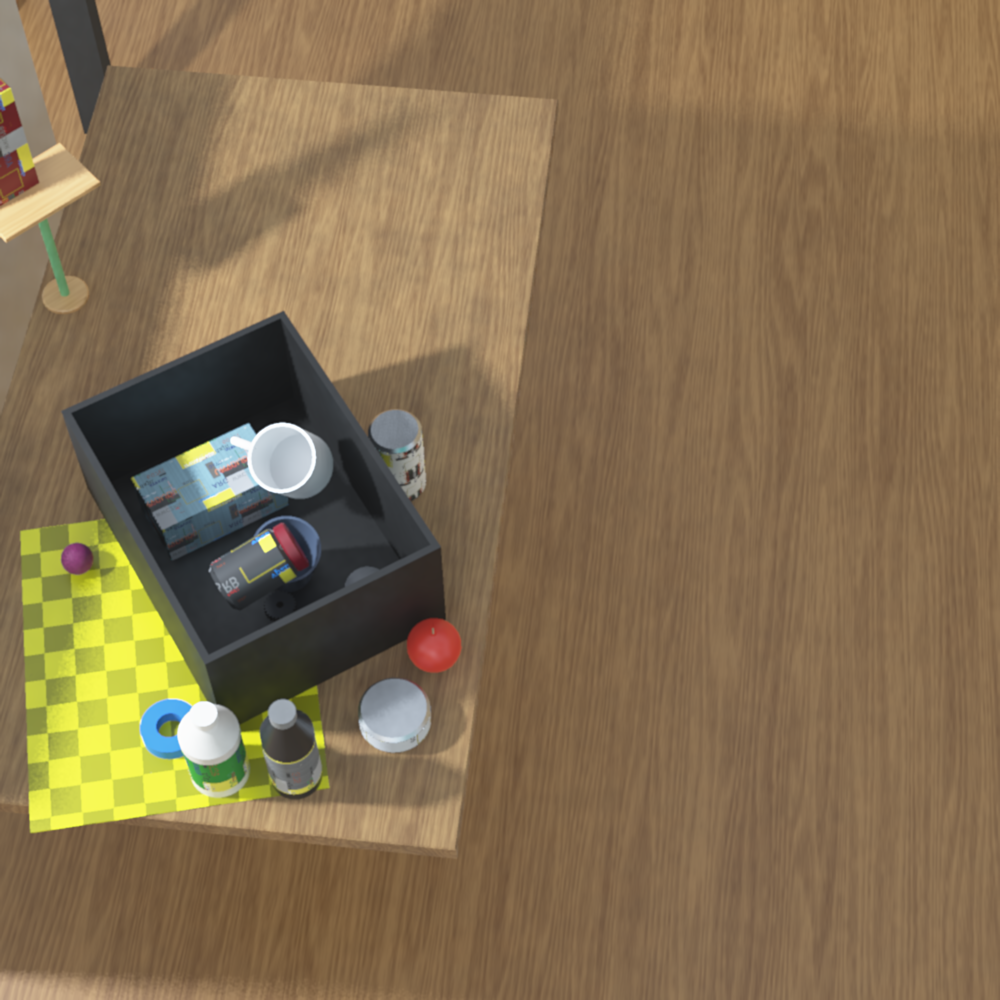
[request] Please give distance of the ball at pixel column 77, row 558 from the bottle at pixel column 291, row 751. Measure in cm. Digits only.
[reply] 42
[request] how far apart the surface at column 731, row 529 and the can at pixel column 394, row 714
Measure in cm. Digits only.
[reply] 103
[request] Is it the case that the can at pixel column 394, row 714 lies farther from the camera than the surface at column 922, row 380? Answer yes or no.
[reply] no
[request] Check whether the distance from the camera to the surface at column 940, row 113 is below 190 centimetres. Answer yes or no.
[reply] no
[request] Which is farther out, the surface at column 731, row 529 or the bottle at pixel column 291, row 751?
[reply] surface at column 731, row 529
